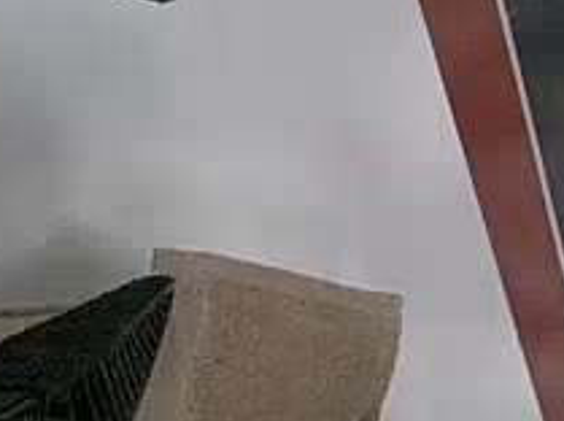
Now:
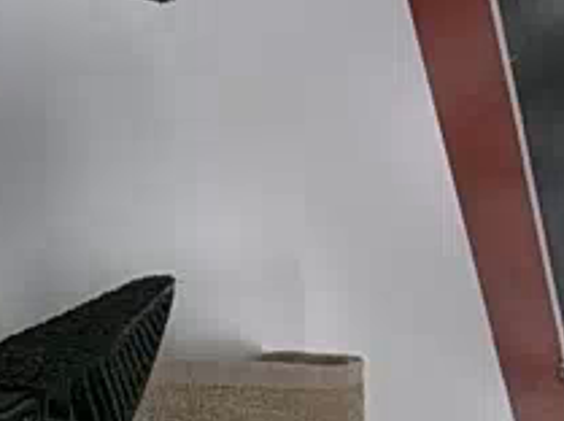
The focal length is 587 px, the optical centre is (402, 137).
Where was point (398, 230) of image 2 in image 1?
[398, 154]
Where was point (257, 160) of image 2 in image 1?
[247, 69]
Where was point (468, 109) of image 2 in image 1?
[468, 69]
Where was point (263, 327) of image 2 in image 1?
[262, 240]
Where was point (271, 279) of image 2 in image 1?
[268, 192]
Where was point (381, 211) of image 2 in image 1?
[380, 133]
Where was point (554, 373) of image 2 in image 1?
out of view
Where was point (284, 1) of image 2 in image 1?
out of view
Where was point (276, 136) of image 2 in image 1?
[266, 46]
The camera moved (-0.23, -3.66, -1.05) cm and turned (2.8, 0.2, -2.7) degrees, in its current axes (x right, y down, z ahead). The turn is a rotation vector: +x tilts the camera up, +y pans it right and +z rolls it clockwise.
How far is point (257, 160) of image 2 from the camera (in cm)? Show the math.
Same point in image 1: (247, 69)
Lens distortion: small
With the camera's turn undone = (247, 69) rotated by (-2.8, -0.2, 2.7) degrees = (248, 91)
Disparity in y = 91 − 160 = -69 px
Pixels from centre = 91 − 137 = -46 px
Depth = (focal length × move down − pixels from centre × move ahead) / disparity = (587 × (-3.66) − (-46) × (-1.05)) / (-69) = (-2148.42 − 48.3) / (-69) = -2196.72 / (-69) = 31.8 cm
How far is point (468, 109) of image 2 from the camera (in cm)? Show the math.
Same point in image 1: (468, 69)
Lens distortion: small
With the camera's turn undone = (468, 69) rotated by (-2.8, -0.2, 2.7) degrees = (468, 101)
Disparity in y = 101 − 109 = -8 px, too small to triangulate
Depth by eye ≈ 263.2 cm
